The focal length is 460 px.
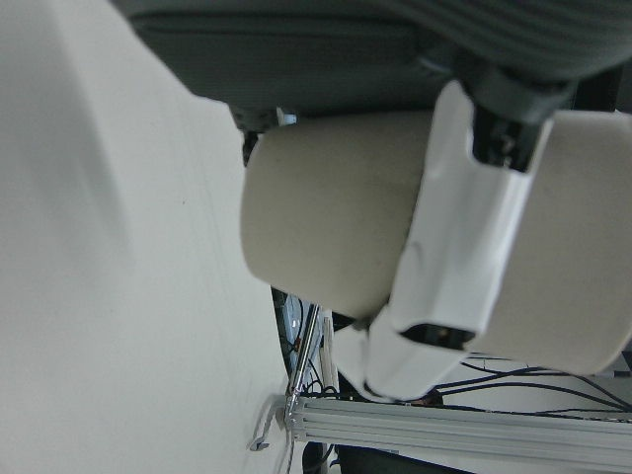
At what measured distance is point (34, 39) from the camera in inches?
9.01

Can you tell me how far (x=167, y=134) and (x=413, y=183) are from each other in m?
0.296

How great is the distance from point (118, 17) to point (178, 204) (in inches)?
5.45

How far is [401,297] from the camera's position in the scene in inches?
3.42

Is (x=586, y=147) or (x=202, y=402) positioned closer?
(x=586, y=147)

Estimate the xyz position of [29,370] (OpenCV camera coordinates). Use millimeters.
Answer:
(-144, 68, 227)

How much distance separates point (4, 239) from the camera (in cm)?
21.3

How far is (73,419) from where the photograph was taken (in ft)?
0.840

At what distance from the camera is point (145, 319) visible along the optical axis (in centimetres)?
32.4

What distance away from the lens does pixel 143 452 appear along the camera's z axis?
0.322 m

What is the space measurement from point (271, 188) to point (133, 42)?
0.263 meters

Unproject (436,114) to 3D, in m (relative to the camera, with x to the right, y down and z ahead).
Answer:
(0.021, -0.021, 0.080)

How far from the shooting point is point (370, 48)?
0.243 feet

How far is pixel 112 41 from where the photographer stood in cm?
28.7

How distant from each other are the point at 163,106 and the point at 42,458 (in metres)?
0.242

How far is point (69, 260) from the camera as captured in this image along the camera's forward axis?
25.3 centimetres

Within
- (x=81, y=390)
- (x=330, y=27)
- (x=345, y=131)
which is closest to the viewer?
(x=330, y=27)

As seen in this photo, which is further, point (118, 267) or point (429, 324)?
point (118, 267)

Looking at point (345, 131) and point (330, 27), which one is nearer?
point (330, 27)

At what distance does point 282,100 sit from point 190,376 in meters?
0.342

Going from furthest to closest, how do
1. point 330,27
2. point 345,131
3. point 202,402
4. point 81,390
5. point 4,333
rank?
point 202,402, point 81,390, point 4,333, point 345,131, point 330,27

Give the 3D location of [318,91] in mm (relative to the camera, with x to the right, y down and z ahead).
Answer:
(0, -28, 90)

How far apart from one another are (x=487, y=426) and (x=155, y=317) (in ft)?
1.641
